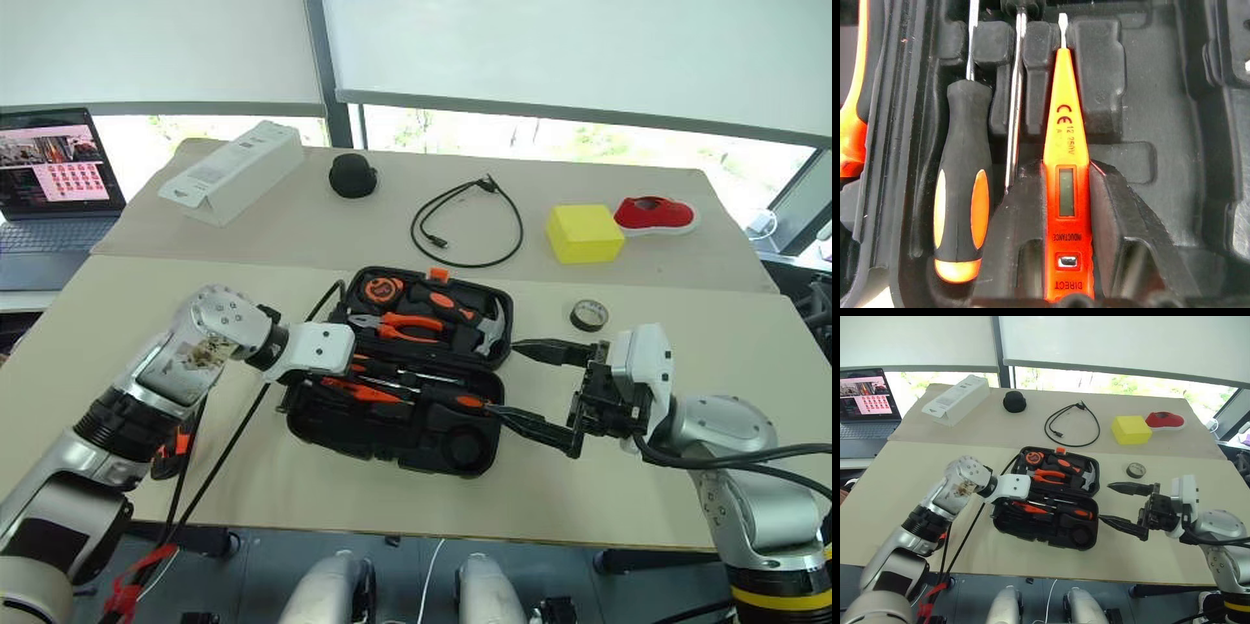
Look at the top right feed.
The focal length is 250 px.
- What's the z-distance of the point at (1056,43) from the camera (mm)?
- Somewhere near 107 mm.
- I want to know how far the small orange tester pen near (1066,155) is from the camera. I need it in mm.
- 91 mm.
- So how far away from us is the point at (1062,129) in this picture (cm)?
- Maybe 9.4 cm.
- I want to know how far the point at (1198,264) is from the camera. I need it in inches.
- That's 4.0 in.
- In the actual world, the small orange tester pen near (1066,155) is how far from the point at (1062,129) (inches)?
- Close to 0.4 in.
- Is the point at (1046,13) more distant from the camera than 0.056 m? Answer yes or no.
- Yes
